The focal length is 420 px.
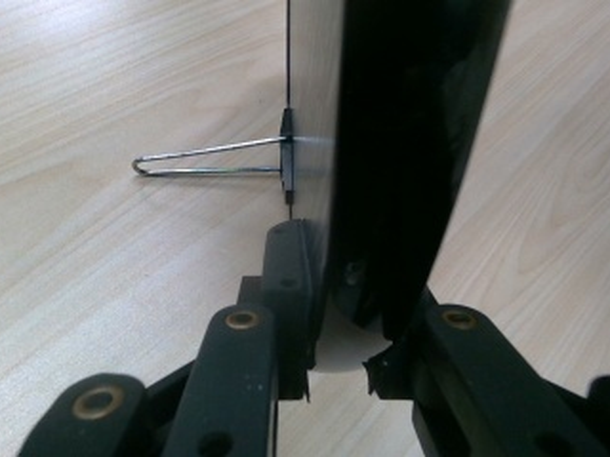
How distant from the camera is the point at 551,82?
0.304 metres

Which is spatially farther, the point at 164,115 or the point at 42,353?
the point at 164,115

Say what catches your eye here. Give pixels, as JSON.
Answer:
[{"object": "wire stand", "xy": [206, 162]}]

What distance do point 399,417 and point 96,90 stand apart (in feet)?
0.701

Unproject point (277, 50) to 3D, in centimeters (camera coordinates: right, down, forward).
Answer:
(-1.7, -10.8, 25.0)

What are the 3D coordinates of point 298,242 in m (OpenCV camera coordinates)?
(-0.002, 0.003, 0.095)

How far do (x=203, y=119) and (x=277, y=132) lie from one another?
40mm

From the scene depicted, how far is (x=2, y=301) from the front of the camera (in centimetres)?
15.7

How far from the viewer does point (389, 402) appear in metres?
0.179

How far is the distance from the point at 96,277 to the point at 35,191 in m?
0.050

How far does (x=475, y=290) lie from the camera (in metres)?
0.213

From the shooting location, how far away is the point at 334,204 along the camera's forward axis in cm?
5.3

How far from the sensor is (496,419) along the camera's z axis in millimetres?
53

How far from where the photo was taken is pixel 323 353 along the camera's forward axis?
75mm

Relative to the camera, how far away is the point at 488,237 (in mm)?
229

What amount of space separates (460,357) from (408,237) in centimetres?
2.3

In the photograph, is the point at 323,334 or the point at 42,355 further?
the point at 42,355

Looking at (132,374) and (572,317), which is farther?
(572,317)
